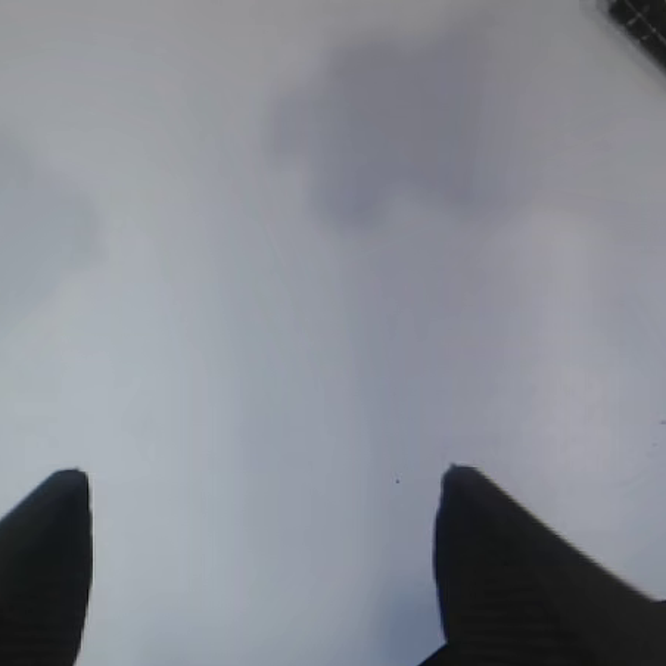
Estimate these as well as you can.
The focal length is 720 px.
What horizontal-and-vertical displacement aligns the gripper with the black pen near column 653, row 33 (centimeters)? Just the number. Count right and down as positive. Answer: (14.3, -7.8)
how far forward must the claw go to be level with the black pen near column 653, row 33
Answer in centimeters. Just the number. Answer: 18.5
